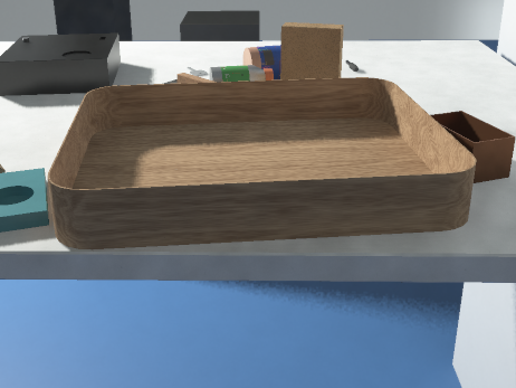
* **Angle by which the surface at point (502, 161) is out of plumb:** 0 degrees
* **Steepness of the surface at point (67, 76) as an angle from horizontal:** 90 degrees
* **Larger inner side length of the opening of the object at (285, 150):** 39.9 cm
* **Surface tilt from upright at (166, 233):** 0 degrees
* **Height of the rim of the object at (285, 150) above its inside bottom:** 5.8 cm
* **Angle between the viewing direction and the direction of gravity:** 64 degrees
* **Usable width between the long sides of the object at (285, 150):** 31.4 cm
